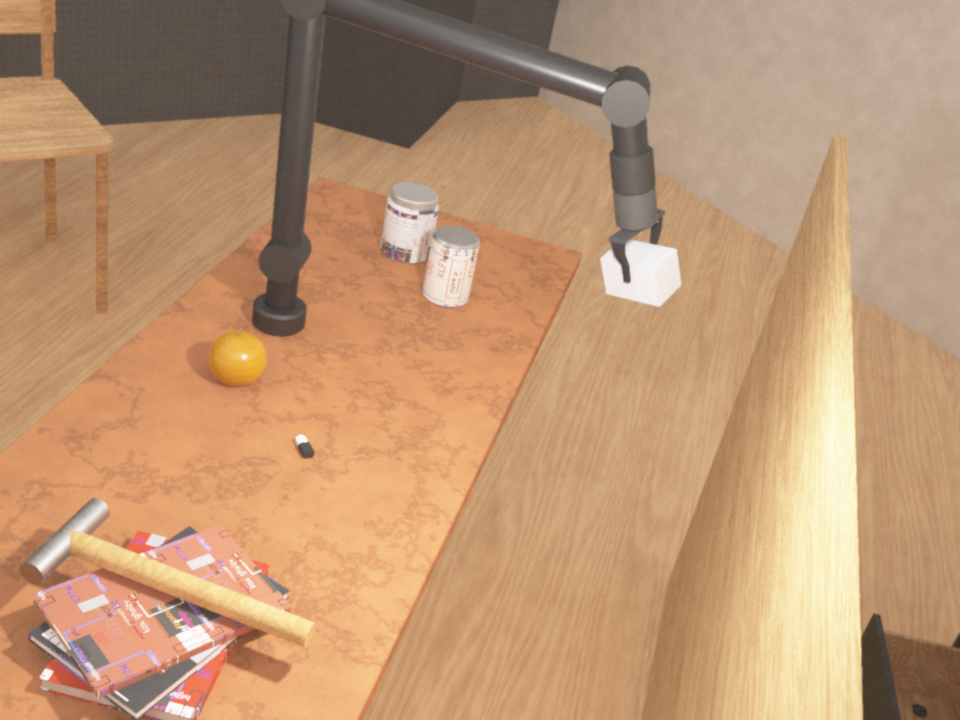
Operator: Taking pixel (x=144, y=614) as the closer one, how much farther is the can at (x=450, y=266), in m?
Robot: 0.6
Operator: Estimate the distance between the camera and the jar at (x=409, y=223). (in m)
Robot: 1.8
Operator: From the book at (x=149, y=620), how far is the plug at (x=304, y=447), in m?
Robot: 0.4
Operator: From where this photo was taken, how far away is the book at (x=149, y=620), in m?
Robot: 1.1
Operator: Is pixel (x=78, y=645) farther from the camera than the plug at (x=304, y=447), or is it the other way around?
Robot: plug at (x=304, y=447)
